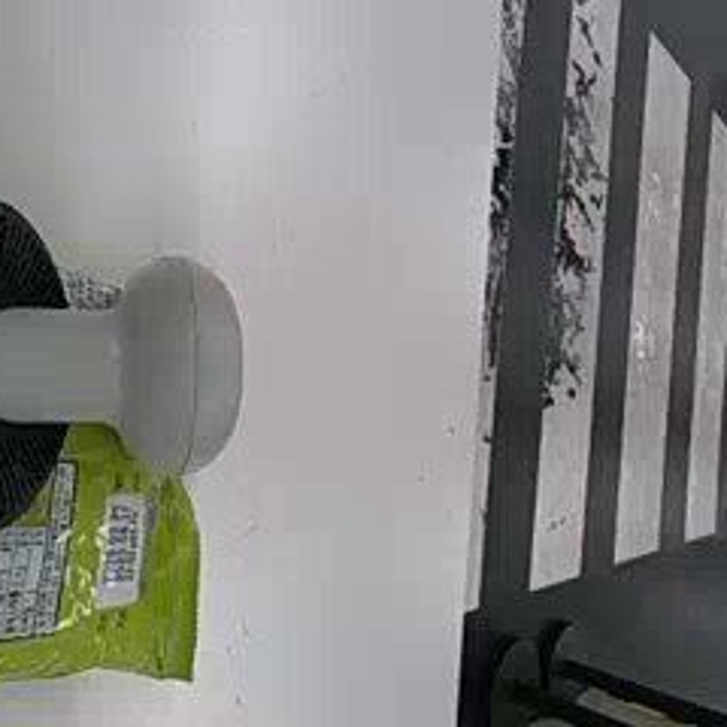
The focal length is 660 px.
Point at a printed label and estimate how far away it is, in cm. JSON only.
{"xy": [122, 549], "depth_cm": 23.8}
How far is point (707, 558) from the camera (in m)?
3.604
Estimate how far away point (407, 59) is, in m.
0.421
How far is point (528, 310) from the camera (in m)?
2.118
